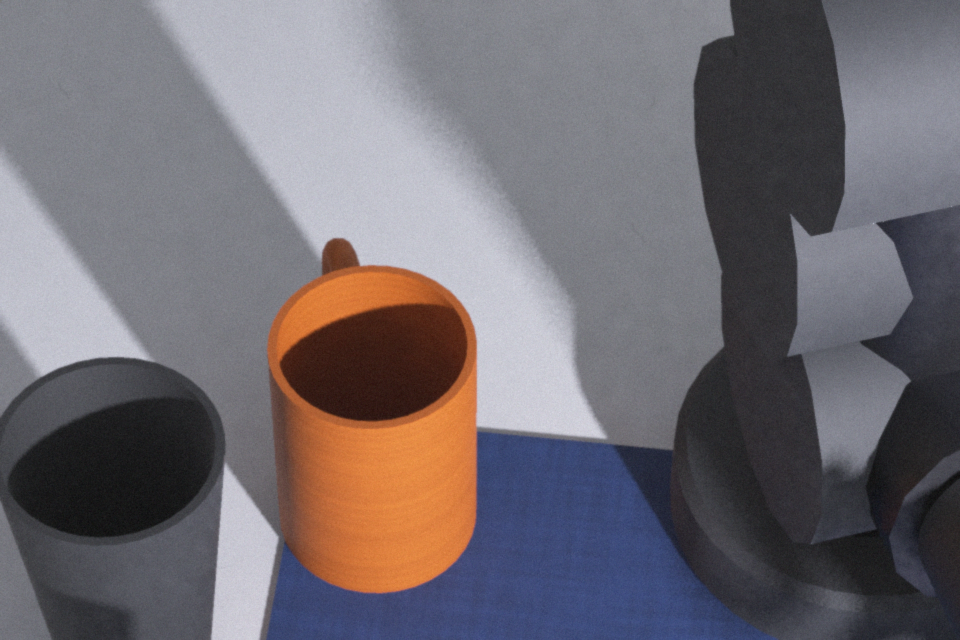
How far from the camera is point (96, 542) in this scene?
989 millimetres

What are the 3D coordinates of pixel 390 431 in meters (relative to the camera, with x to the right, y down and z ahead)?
(-0.028, 0.035, 1.036)

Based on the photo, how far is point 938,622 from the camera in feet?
3.519

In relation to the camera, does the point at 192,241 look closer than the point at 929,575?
No

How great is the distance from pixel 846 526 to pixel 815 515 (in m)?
0.013

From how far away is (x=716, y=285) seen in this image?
1.190 metres

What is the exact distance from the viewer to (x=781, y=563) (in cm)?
107.0

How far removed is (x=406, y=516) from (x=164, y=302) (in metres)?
0.158

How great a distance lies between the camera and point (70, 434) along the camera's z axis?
1.047 meters

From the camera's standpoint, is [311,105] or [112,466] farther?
[311,105]

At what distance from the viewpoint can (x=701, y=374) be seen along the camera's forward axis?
112.1 centimetres

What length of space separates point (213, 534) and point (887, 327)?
0.218m

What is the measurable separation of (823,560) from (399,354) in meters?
0.156

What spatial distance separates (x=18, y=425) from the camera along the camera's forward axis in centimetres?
102.4

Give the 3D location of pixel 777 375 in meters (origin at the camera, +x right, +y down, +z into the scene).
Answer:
(0.091, 0.017, 1.017)

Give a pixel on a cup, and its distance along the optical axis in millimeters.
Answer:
[116,482], 1070 millimeters

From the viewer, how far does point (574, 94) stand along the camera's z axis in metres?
1.249

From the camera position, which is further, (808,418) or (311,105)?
(311,105)
